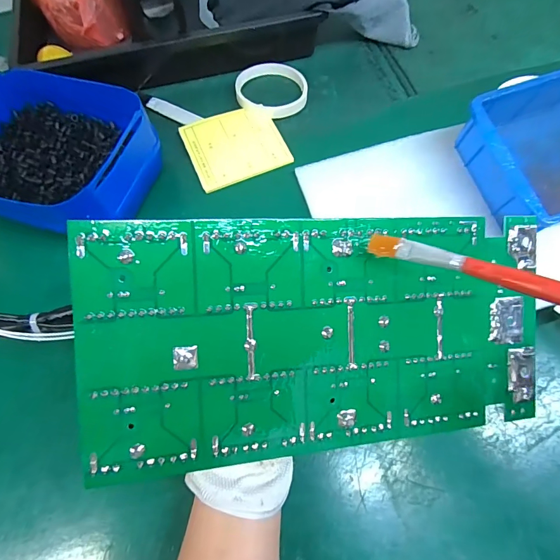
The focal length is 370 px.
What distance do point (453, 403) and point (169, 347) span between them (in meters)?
0.184

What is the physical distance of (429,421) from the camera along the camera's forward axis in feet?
0.787

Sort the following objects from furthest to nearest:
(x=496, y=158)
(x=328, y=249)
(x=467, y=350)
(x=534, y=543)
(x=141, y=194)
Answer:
(x=141, y=194) → (x=496, y=158) → (x=534, y=543) → (x=467, y=350) → (x=328, y=249)

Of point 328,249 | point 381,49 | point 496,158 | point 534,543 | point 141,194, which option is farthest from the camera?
point 381,49

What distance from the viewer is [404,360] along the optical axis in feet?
0.771

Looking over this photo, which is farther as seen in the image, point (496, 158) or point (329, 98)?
point (329, 98)

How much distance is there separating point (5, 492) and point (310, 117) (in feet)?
1.559

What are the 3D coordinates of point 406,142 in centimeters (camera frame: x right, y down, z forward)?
(13.8, -15.0, 40.8)

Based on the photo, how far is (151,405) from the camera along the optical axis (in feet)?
0.656

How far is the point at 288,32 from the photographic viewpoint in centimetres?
46.0

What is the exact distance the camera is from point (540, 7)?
0.521 m

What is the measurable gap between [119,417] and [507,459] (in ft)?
0.970

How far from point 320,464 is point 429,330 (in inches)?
5.80

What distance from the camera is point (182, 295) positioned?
201mm

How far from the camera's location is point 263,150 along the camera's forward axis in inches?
16.68

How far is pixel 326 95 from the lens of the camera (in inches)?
18.33

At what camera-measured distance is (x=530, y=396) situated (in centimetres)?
25.5

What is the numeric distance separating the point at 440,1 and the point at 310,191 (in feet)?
1.252

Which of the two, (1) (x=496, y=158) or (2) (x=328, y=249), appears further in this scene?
(1) (x=496, y=158)

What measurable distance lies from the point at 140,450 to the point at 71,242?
0.114 m

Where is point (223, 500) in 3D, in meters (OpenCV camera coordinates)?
(-0.036, 0.139, 0.236)

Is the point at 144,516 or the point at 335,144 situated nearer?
the point at 144,516

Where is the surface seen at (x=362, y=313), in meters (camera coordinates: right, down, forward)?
(0.050, 0.021, 0.227)
